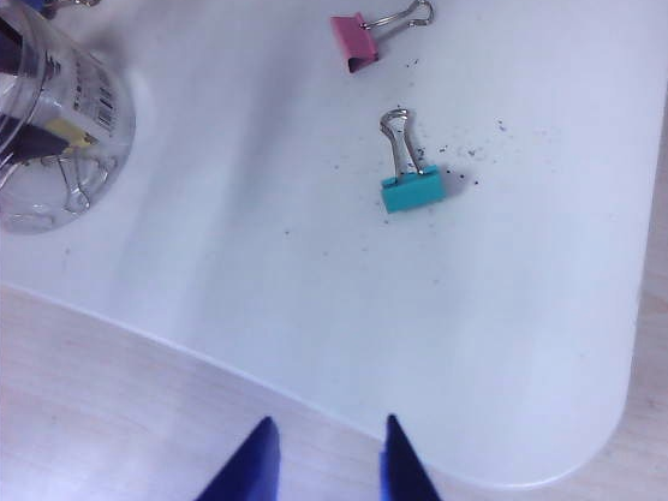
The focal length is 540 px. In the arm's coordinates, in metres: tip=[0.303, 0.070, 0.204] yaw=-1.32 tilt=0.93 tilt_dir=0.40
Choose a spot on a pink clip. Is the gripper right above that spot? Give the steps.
Pink clip: at (350, 29)
Spot straight below the gripper: (428, 424)
Offset right in the picture ≈ -0.034 m
Offset up in the picture ≈ 0.175 m
Picture right, in the arm's axes = (cos(yaw), sin(yaw)) = (cos(-1.32), sin(-1.32)) = (0.248, -0.969)
Picture up, in the arm's axes = (-sin(yaw), cos(yaw)) = (0.969, 0.248)
Move = offset right × picture right + offset up × picture up = -0.034 × (0.248, -0.969) + 0.175 × (0.969, 0.248) = (0.161, 0.076) m
New position = tip + move = (0.303, 0.070) + (0.161, 0.076) = (0.464, 0.146) m
Distance to move = √(0.161² + 0.076²) = 0.178 m
Lined up (within 0.02 m)? 0.178 ≥ 0.02, so no
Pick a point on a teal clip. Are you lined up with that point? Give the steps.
Teal clip: at (415, 188)
Spot straight below the gripper: (428, 424)
Offset right in the picture ≈ -0.002 m
Offset up in the picture ≈ 0.091 m
Picture right, in the arm's axes = (cos(yaw), sin(yaw)) = (cos(-1.32), sin(-1.32)) = (0.248, -0.969)
Picture up, in the arm's axes = (-sin(yaw), cos(yaw)) = (0.969, 0.248)
Move = offset right × picture right + offset up × picture up = -0.002 × (0.248, -0.969) + 0.091 × (0.969, 0.248) = (0.088, 0.025) m
New position = tip + move = (0.303, 0.070) + (0.088, 0.025) = (0.391, 0.095) m
Distance to move = √(0.088² + 0.025²) = 0.091 m
Lined up (within 0.02 m)? 0.091 ≥ 0.02, so no
